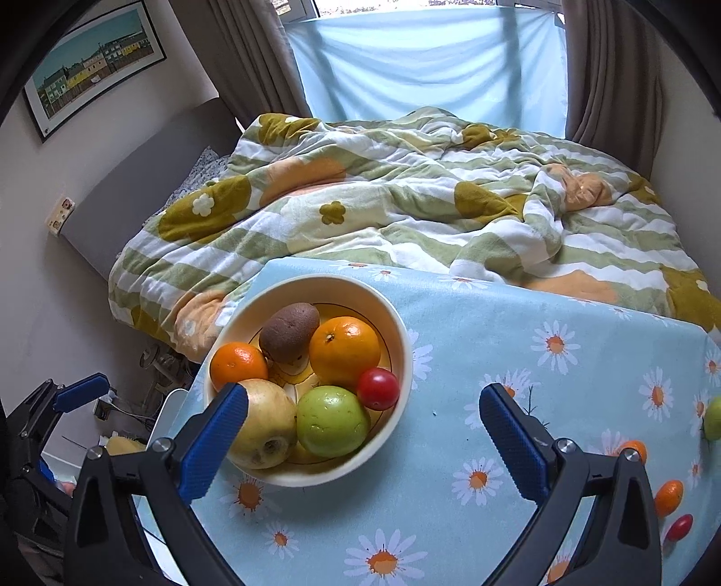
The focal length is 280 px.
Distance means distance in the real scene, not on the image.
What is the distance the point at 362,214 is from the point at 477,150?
51.8cm

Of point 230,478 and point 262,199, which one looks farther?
point 262,199

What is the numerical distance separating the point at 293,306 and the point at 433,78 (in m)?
1.32

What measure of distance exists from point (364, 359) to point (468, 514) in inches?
5.96

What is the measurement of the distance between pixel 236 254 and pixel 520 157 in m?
0.89

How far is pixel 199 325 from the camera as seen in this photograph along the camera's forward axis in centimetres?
60.6

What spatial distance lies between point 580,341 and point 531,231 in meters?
0.29

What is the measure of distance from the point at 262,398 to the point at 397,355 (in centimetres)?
11.0

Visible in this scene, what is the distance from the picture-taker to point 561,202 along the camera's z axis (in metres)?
0.51

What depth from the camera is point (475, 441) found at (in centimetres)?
18.9

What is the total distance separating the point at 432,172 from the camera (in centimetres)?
63.4

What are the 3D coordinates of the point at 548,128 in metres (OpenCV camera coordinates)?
(0.913, -0.877, 0.899)

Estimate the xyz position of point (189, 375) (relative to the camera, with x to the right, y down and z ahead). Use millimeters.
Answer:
(-713, 279, 973)

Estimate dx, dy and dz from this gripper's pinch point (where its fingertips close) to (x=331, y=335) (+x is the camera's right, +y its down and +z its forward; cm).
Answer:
(-2.3, -1.6, 7.9)

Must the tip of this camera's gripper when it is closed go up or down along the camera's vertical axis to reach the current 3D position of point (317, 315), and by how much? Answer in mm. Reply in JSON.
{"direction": "up", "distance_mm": 29}

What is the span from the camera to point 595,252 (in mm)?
452

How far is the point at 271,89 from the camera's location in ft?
3.25

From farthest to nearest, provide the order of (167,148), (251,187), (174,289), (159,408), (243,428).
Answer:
(159,408) → (167,148) → (251,187) → (174,289) → (243,428)

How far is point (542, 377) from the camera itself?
20.0 centimetres

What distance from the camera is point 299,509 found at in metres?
0.18

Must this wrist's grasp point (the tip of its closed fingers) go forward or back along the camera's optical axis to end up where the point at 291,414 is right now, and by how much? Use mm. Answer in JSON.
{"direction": "forward", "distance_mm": 56}

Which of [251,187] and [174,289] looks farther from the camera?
[251,187]

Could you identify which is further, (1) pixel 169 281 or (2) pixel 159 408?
(2) pixel 159 408

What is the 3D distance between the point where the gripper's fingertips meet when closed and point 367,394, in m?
0.06

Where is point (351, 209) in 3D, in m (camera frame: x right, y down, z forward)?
(-0.022, -0.239, 0.642)

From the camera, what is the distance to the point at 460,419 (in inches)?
7.98

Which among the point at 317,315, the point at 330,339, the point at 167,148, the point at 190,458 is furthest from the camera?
the point at 167,148
